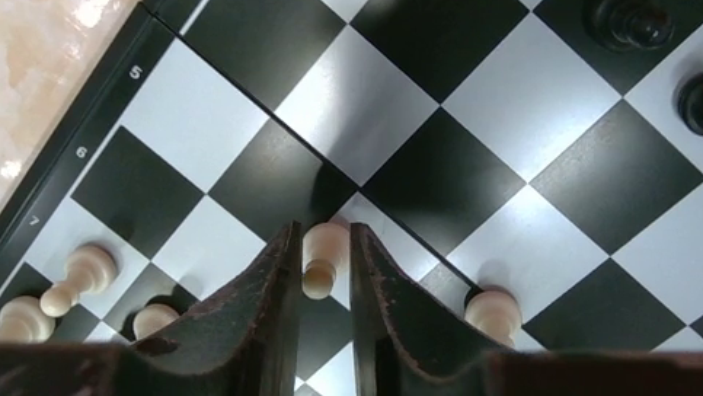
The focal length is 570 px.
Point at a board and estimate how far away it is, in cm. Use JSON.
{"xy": [335, 54], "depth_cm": 14.7}
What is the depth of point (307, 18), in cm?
14.5
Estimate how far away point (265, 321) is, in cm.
8.4
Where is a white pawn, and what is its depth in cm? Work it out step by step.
Position in the image: (89, 265)
Edges: (46, 314), (106, 253)
Size in the image = √((106 − 46)² + (314 − 253)²) = 86 px
True size ≈ 2.4 cm
Depth = focal length × true size / size in the image = 570 × 2.4 / 86 = 15.9 cm
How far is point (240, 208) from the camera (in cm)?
16.7
